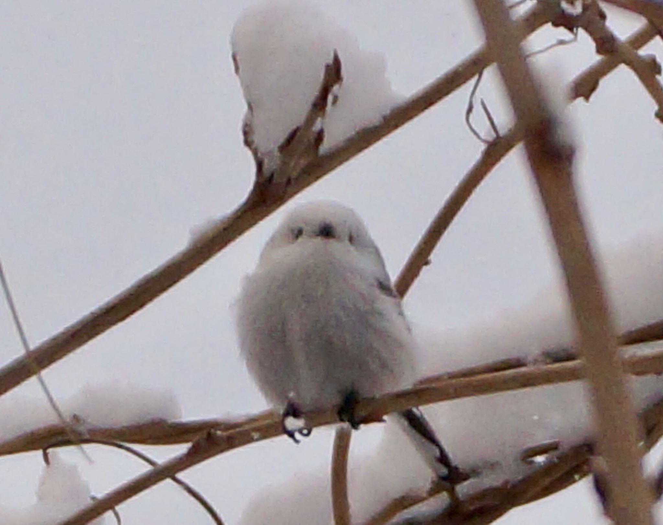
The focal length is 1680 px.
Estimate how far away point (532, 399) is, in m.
0.456
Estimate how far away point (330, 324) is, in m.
0.470
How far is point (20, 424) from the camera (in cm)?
44.9
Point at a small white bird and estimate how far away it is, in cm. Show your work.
Pixel: (327, 322)
Endpoints: (284, 221), (441, 475)
Span in pixels = sqrt((441 - 284)^2 + (475 - 221)^2) = 299 px
Actual span: about 8.5 cm
Depth = focal length * actual span / span in pixels = 1680 * 8.5 / 299 = 47.8 cm
